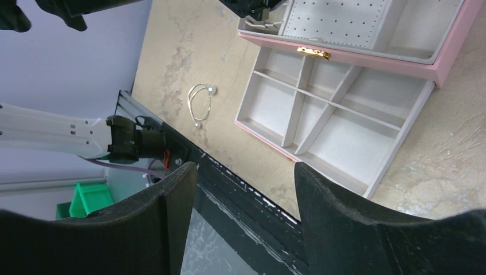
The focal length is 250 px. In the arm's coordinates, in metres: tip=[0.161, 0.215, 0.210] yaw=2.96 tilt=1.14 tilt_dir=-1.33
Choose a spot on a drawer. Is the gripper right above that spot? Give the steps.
Drawer: at (331, 111)
Where the gripper would land: (355, 164)
Gap right in the picture ≈ -0.023 m
Gap up in the picture ≈ 0.066 m
Picture right, in the arm's axes = (cos(yaw), sin(yaw)) = (cos(2.96), sin(2.96)) = (-0.984, 0.181)
Picture up, in the arm's axes = (-sin(yaw), cos(yaw)) = (-0.181, -0.984)
Move = gap right · picture right + gap up · picture up = -0.023 · (-0.984, 0.181) + 0.066 · (-0.181, -0.984) = (0.011, -0.069) m
Goal = tip + move = (0.161, 0.215) + (0.011, -0.069) = (0.172, 0.146) m
Length of the move = √(0.011² + (-0.069)²) = 0.070 m
Lined up (within 0.02 m)? 0.070 ≥ 0.02, so no
